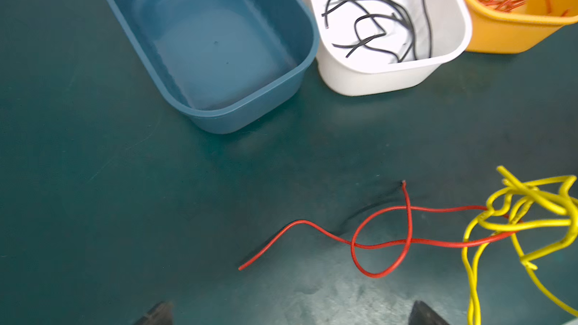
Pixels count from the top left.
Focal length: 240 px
**Question:** To move the yellow tub located at (506,32) farther from the frame's centre, would a right or left pan of the camera help?
**Answer:** left

**Question:** For someone facing the lens head-on, which arm, right or left, could reach the yellow tub located at (506,32) without crossing their body?
**Answer:** left

